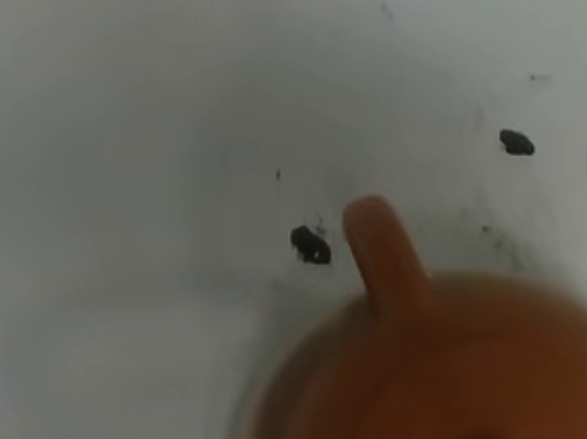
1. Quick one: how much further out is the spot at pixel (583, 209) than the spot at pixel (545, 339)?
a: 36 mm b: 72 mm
b: 72 mm
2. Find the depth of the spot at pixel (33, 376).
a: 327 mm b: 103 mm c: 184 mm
a: 327 mm
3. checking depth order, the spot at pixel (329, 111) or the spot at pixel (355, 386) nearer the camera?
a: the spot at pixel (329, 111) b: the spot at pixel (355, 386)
b: the spot at pixel (355, 386)
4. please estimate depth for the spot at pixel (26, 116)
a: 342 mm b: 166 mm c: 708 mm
a: 342 mm
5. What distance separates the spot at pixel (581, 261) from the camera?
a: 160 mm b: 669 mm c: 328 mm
c: 328 mm
